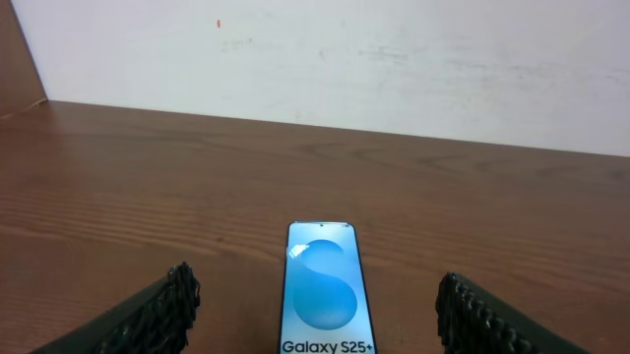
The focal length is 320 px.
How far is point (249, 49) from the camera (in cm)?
55.6
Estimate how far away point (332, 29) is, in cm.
53.0
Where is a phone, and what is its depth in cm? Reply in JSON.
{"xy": [325, 316], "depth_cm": 26.3}
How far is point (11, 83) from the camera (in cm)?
55.9
